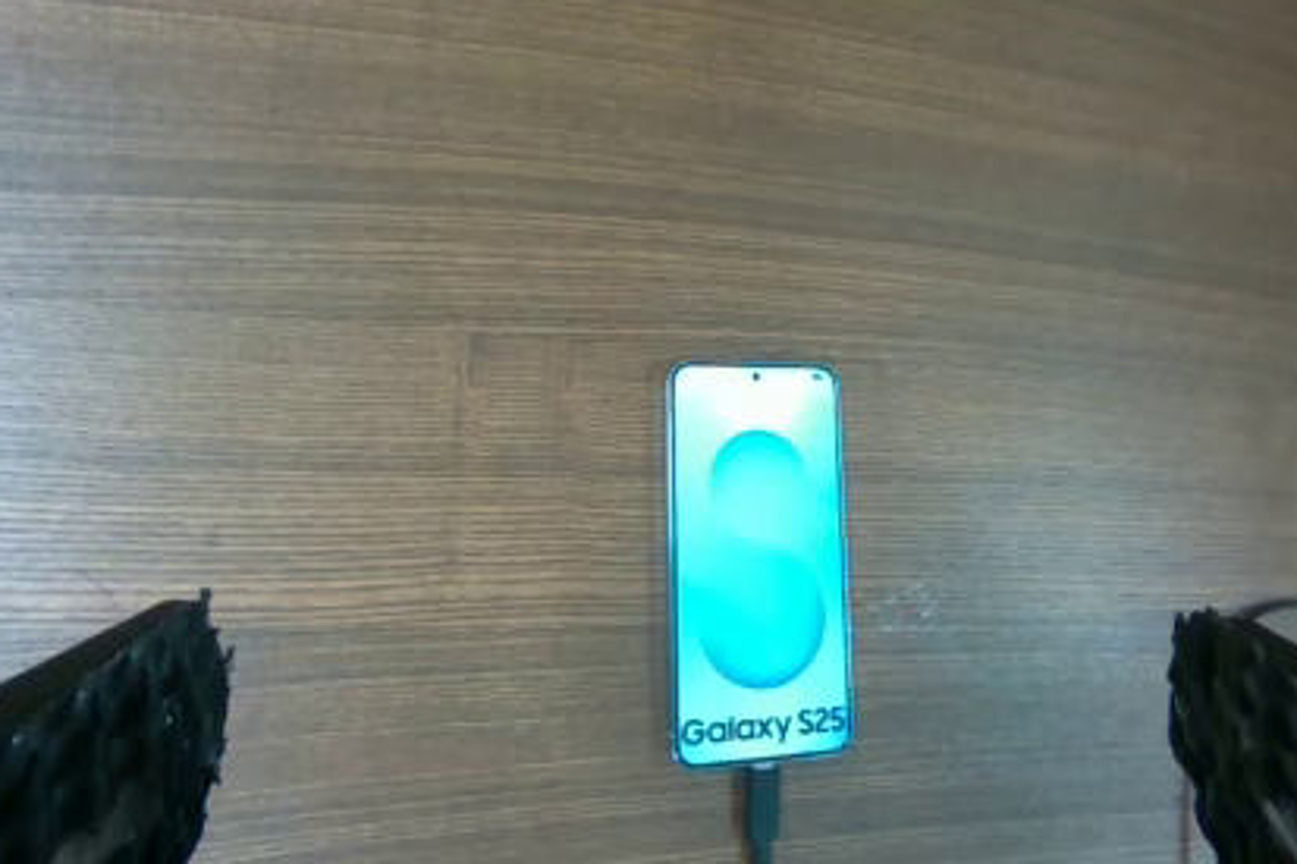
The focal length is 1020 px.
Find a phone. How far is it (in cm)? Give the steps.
Position in the image: (755, 413)
Edges: (754, 367), (764, 760)
Size in the image = sqrt((764 - 754)^2 + (760 - 367)^2) = 393 px
Real size ≈ 14.4 cm
Depth = focal length * real size / size in the image = 1020 * 14.4 / 393 = 37.4 cm
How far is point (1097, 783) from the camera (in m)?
0.423
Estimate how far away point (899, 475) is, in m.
0.419
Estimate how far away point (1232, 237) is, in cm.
51.0
